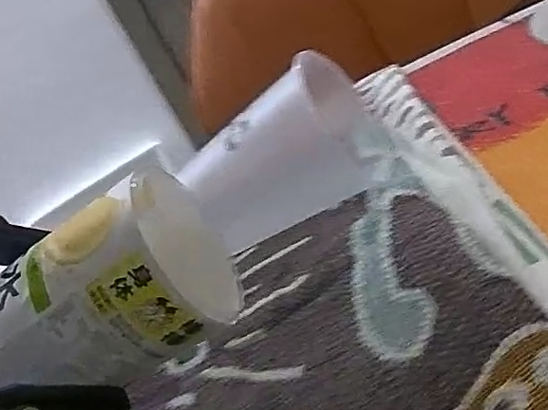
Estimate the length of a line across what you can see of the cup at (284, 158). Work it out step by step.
True size ~ 6.9 cm
Opposite edges: (247, 108), (322, 209)
Size in pixels = sqrt((322 - 247)**2 + (209 - 108)**2) = 126 px
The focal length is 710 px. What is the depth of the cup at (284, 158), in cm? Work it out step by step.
Depth = focal length * true size / size in pixels = 710 * 6.9 / 126 = 38.9 cm
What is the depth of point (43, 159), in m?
1.71
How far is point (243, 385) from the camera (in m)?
0.30
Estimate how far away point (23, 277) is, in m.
0.22
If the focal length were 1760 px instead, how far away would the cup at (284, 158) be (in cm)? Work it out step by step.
Depth = focal length * true size / size in pixels = 1760 * 6.9 / 126 = 96.4 cm
